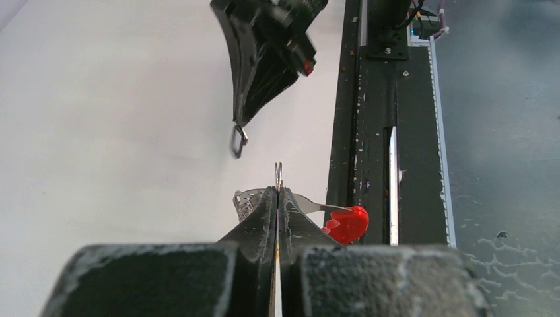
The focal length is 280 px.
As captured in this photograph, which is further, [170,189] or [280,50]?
[170,189]

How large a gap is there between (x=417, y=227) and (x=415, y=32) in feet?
1.204

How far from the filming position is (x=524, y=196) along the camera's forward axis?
0.370m

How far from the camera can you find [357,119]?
0.441 meters

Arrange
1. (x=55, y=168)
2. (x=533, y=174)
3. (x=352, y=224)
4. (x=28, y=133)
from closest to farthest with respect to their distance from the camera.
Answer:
(x=352, y=224), (x=533, y=174), (x=55, y=168), (x=28, y=133)

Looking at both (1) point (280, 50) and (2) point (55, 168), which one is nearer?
(1) point (280, 50)

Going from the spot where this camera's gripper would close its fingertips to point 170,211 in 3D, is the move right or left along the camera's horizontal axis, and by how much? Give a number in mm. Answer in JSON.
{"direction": "left", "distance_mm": 152}

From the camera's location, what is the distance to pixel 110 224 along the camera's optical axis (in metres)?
0.389

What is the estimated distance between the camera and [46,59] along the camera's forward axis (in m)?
0.548

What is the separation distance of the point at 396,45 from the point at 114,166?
1.670 ft

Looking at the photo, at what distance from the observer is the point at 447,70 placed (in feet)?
1.554

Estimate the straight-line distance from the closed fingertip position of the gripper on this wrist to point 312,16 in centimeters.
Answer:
17.6

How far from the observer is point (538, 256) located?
0.337 meters

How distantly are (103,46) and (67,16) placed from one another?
14.7 cm

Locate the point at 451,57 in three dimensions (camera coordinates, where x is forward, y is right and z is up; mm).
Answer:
(487, 294, 178)

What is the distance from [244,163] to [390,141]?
0.218 metres

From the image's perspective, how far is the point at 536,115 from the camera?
42.5 centimetres

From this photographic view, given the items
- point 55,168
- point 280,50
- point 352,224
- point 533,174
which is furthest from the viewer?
point 55,168

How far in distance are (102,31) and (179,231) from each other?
1.548ft

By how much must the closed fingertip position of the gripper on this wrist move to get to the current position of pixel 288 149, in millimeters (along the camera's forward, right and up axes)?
(278, 12, 33)

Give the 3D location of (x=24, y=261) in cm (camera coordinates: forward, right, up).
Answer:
(37.3, -34.0, -13.5)

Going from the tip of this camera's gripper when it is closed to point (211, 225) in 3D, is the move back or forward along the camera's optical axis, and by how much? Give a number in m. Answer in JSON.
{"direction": "forward", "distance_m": 0.231}

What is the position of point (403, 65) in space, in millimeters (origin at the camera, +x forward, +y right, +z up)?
(483, 208, 161)

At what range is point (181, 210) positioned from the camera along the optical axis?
0.393 meters

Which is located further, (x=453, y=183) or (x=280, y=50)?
(x=453, y=183)

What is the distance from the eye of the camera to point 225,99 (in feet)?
1.567

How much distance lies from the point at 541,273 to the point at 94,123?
26.01 inches
